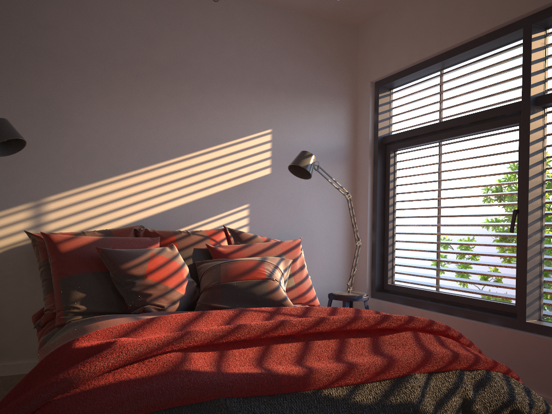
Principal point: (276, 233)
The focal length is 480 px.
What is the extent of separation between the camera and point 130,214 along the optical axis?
3559 mm

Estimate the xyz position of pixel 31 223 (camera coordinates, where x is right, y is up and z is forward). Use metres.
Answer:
(-1.68, 0.06, 3.27)

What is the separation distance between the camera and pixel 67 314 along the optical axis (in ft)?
8.67

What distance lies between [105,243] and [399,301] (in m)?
2.37

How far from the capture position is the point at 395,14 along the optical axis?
3.97 m

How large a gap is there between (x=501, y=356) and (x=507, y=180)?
1149mm

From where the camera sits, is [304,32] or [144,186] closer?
[144,186]

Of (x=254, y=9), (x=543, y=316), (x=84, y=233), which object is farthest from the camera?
(x=254, y=9)

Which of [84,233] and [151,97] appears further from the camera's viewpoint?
[151,97]

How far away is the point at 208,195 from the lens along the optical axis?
12.5 feet

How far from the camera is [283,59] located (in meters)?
4.10

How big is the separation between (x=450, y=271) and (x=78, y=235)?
269 centimetres

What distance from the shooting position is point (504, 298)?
321 cm

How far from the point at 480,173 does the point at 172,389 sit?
2767 mm

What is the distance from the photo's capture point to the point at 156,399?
145 cm

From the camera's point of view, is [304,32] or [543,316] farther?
[304,32]

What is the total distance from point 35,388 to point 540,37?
3.27 m

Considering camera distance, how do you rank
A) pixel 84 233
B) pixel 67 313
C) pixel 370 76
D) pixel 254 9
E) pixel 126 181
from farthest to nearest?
pixel 370 76, pixel 254 9, pixel 126 181, pixel 84 233, pixel 67 313

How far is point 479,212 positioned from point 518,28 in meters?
1.21

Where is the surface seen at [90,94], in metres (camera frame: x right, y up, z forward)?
(-1.33, 1.00, 3.43)

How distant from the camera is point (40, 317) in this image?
3078 mm

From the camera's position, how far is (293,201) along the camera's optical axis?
4164mm

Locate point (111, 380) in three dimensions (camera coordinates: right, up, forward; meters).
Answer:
(-0.54, -0.48, 1.57)
